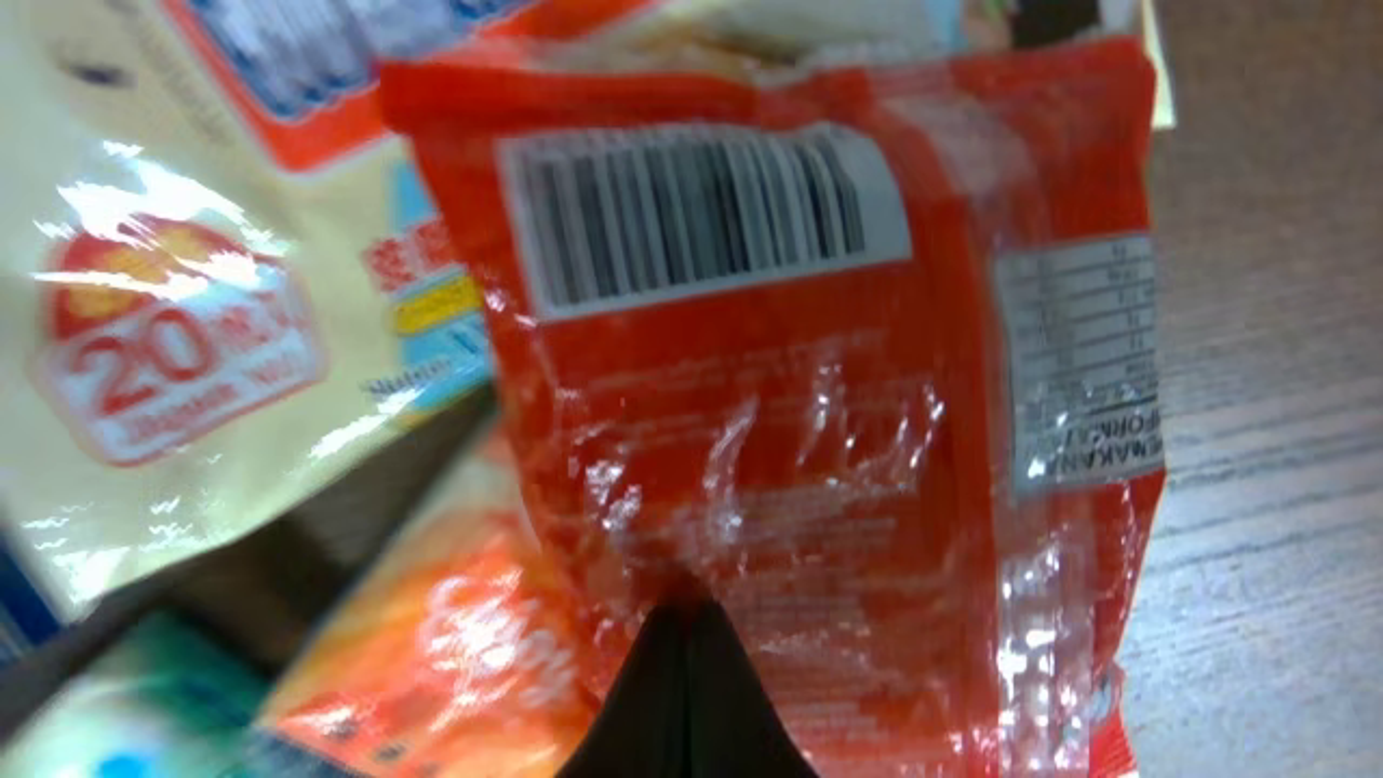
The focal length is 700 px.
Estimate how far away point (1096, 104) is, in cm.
10.0
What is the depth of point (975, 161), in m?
0.090
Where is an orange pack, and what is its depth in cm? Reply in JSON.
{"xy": [809, 260], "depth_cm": 8.6}
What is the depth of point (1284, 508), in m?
0.161
